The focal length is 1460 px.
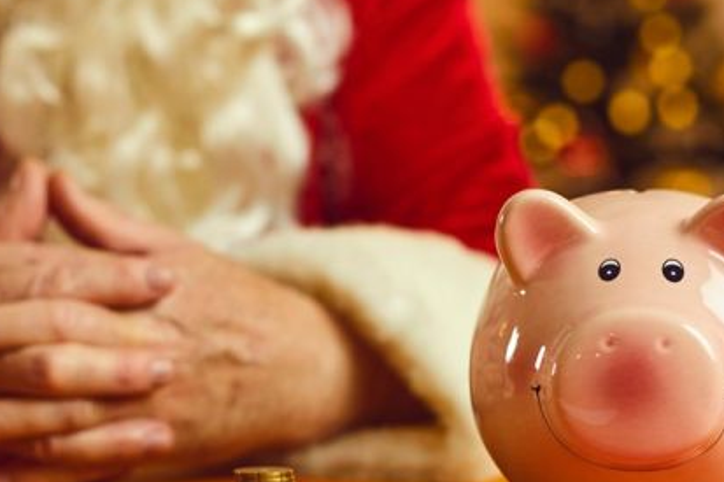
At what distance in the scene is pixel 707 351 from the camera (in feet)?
2.07

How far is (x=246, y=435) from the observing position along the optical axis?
0.96 m

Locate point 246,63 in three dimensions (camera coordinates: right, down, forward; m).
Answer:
(-0.12, -0.18, 1.51)

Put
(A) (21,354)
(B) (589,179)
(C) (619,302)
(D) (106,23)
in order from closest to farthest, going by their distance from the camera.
(C) (619,302) < (A) (21,354) < (D) (106,23) < (B) (589,179)

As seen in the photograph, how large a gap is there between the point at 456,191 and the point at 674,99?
8.18ft

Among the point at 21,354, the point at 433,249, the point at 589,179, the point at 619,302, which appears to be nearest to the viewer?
the point at 619,302

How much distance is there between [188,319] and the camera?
965 millimetres

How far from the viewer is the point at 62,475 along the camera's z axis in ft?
2.99

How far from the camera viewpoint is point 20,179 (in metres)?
1.05

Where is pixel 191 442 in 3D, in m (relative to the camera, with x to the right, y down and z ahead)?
(-0.11, 0.13, 0.94)

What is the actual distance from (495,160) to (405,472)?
0.61 meters

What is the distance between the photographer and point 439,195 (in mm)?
1498

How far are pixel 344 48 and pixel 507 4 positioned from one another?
9.23 ft

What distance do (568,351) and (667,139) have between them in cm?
335

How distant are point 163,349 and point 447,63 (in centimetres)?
73

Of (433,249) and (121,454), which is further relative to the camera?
(433,249)

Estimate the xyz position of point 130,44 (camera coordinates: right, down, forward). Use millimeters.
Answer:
(-233, -198, 1489)

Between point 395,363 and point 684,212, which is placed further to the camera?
point 395,363

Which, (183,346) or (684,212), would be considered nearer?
(684,212)

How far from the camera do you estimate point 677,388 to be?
24.8 inches

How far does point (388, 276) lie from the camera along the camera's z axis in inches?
40.0

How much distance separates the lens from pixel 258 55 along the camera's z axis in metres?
1.51

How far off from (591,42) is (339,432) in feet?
9.86
